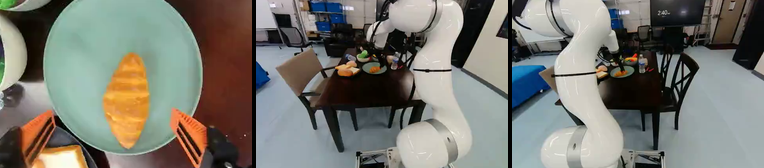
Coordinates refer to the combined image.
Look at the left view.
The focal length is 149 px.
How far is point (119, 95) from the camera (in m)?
0.196
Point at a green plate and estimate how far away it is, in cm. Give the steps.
Location: (76, 46)
Opposite edges: (43, 70), (202, 70)
Size in the image = 202 − 43 = 159 px
Actual size ≈ 24.9 cm
Distance from the camera = focal length × actual size / size in the image = 149 × 24.9 / 159 = 23.3 cm
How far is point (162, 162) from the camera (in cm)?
23.5
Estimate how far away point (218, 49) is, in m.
0.181
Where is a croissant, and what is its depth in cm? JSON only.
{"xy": [126, 101], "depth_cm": 19.3}
